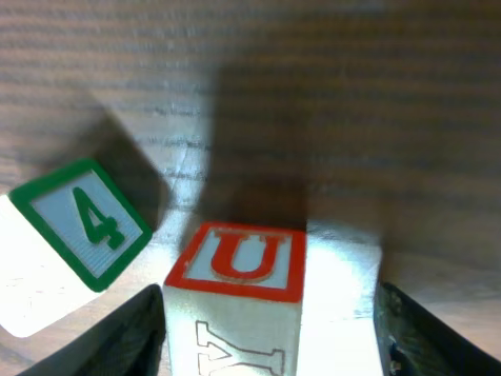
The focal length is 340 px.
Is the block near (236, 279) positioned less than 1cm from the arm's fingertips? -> Nope
